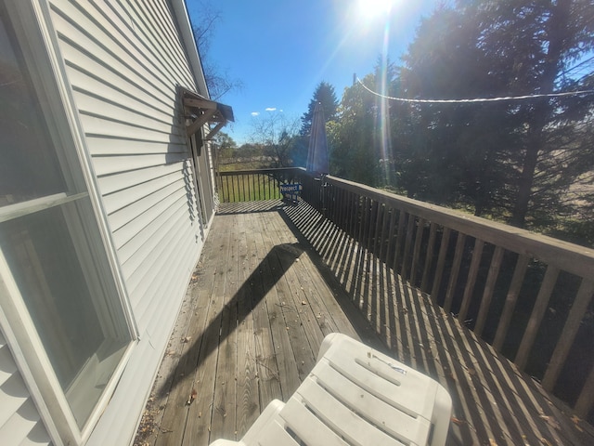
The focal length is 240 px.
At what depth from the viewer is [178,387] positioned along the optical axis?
5.41ft

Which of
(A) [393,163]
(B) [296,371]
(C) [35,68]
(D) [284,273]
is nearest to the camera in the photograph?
(C) [35,68]

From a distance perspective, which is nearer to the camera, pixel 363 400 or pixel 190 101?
pixel 363 400

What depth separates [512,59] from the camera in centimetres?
652

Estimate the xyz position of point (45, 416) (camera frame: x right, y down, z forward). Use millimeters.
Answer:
(-836, 642, 805)

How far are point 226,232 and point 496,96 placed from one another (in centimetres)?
805

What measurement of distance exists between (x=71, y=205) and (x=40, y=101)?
450 mm

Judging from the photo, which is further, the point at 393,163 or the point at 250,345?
the point at 393,163

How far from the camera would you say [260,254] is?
368cm

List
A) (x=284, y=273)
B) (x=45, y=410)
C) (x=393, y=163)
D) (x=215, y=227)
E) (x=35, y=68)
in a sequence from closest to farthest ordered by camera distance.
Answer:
(x=45, y=410) < (x=35, y=68) < (x=284, y=273) < (x=215, y=227) < (x=393, y=163)

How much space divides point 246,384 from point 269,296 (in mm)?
1017

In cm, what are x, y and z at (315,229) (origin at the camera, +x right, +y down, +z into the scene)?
(34, 11, 461)

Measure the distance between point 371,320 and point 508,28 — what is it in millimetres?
8959

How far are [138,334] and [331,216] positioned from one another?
362 centimetres

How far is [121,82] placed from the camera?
1.78m

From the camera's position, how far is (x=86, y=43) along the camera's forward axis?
4.53ft

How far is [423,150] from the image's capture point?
26.7 feet

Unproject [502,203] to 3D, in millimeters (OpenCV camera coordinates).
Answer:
(6486, -600, 7656)

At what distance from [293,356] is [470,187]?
8.46 meters

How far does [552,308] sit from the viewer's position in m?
4.63

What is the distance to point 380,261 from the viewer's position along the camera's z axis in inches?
117

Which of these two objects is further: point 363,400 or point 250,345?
point 250,345

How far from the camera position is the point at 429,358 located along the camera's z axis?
5.88ft
